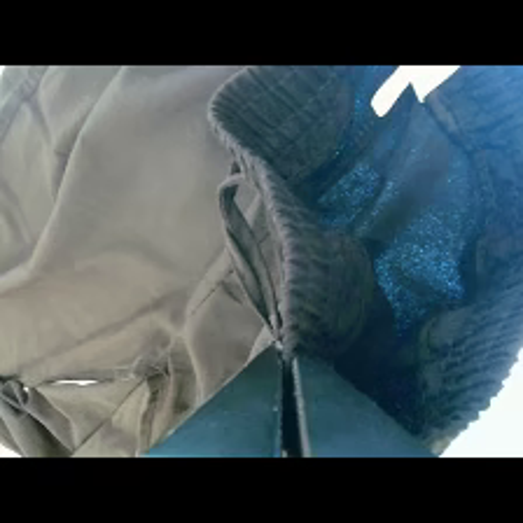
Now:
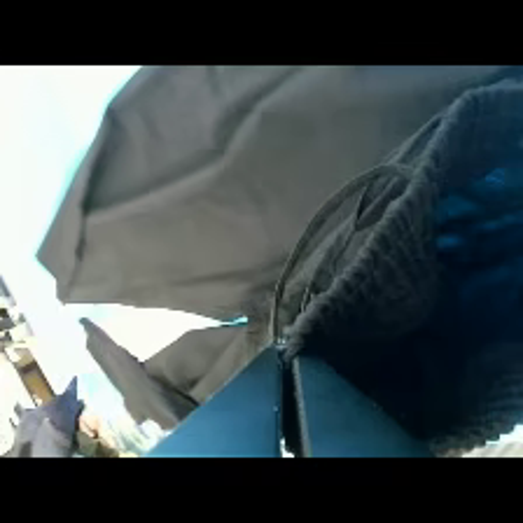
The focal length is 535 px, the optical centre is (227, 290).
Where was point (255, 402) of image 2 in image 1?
on the gripper
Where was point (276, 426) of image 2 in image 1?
on the gripper
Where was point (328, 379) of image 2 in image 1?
on the gripper
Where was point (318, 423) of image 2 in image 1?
on the gripper
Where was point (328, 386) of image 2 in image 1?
on the gripper
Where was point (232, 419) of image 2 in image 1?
on the gripper
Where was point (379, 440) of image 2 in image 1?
on the gripper
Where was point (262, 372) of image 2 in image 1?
on the gripper
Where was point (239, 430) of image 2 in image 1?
on the gripper
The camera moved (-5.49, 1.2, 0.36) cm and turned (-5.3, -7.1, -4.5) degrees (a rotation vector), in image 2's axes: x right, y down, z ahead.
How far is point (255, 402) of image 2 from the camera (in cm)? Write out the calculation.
In image 1: it moves with the camera, so can't triangulate
Depth by eye ≈ 12.0 cm
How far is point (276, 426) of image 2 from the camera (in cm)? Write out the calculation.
In image 1: it moves with the camera, so can't triangulate
Depth by eye ≈ 11.1 cm
